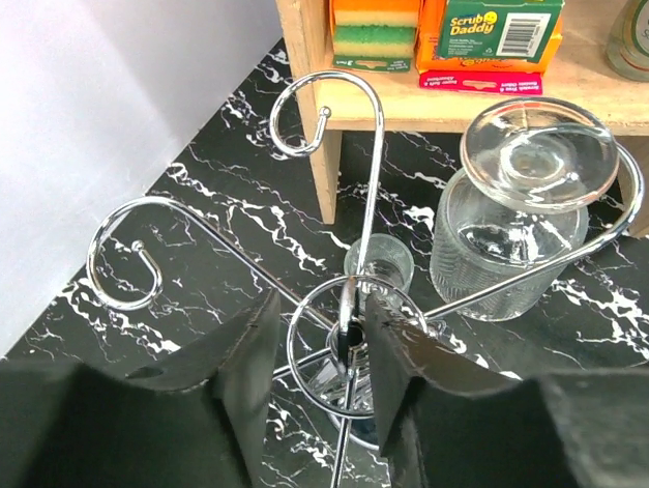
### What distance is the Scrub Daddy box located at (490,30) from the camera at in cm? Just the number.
26.9

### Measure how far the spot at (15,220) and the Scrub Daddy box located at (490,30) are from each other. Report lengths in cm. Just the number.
49.2

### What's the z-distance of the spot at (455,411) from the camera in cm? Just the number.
5.2

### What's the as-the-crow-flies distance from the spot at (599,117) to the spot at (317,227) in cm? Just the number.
33.0

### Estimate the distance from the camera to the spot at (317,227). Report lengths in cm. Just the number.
54.2

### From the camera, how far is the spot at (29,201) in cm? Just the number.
43.8

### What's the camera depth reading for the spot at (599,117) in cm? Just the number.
31.9

